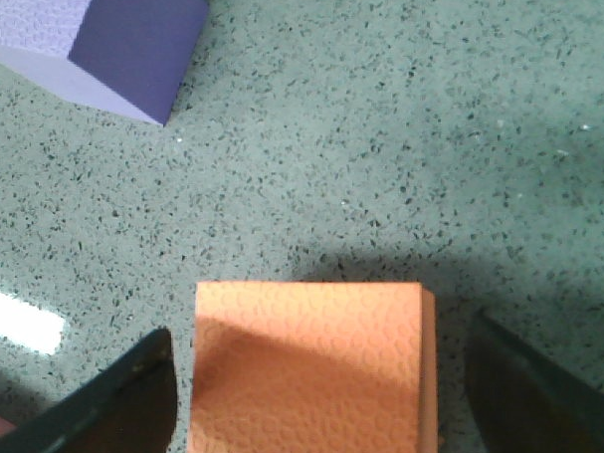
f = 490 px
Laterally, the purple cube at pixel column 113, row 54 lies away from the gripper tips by 7.5 cm left.
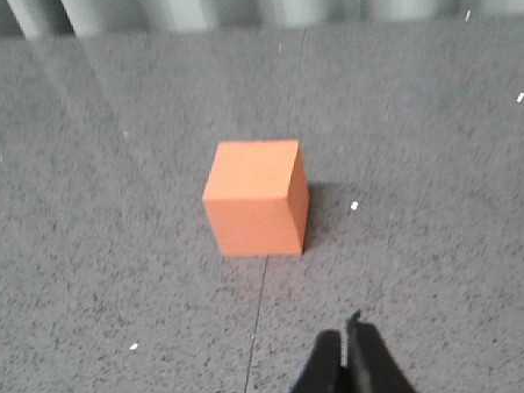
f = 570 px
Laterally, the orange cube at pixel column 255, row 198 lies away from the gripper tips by 6.0 cm left.
